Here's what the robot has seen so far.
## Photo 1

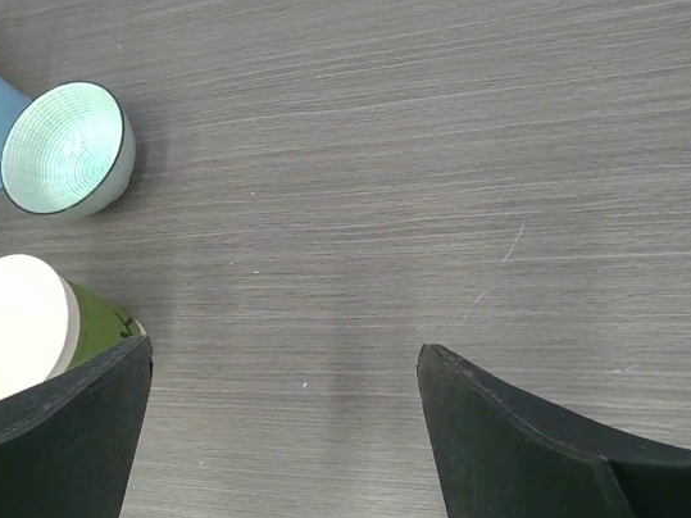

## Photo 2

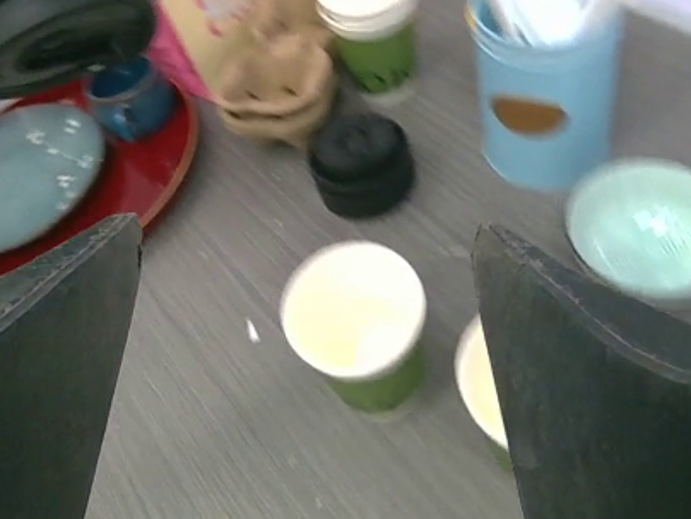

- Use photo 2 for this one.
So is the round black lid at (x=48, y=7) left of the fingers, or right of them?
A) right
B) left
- B) left
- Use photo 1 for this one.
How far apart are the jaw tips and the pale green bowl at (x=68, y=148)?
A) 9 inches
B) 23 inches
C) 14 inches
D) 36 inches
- C) 14 inches
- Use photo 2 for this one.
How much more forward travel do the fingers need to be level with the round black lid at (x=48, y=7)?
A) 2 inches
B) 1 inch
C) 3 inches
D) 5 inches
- C) 3 inches
